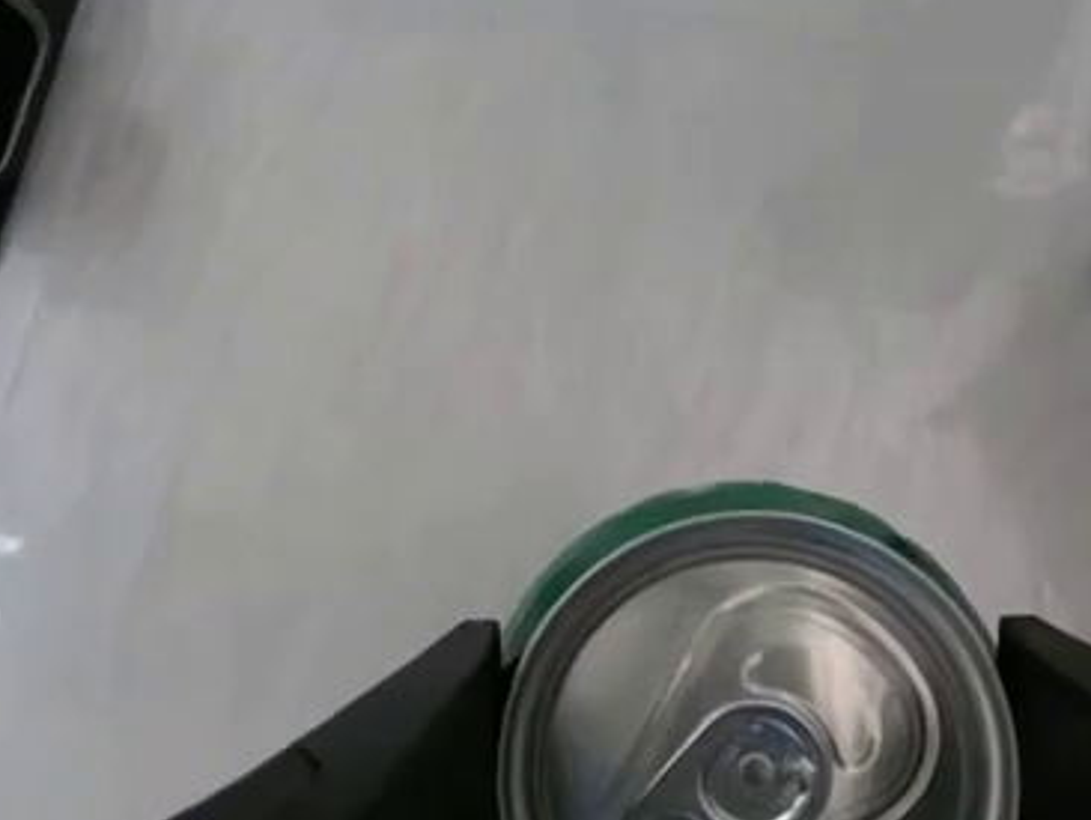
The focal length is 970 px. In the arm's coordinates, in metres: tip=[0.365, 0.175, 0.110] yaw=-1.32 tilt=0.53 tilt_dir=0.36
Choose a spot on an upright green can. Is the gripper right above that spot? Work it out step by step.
Upright green can: pixel (761, 770)
Where the gripper would land: (751, 686)
Error right in the picture ≈ 0.001 m
Error up in the picture ≈ -0.008 m
Picture right, in the arm's axes = (cos(yaw), sin(yaw)) = (cos(-1.32), sin(-1.32)) = (0.248, -0.969)
Picture up, in the arm's axes = (-sin(yaw), cos(yaw)) = (0.969, 0.248)
Move = error right × picture right + error up × picture up = 0.001 × (0.248, -0.969) + (-0.008) × (0.969, 0.248) = (-0.008, -0.003) m
Target = tip + move = (0.365, 0.175) + (-0.008, -0.003) = (0.357, 0.172) m
Distance to move = √((-0.008)² + (-0.003)²) = 0.009 m
Lined up (within 0.02 m)? 0.009 < 0.02, so yes
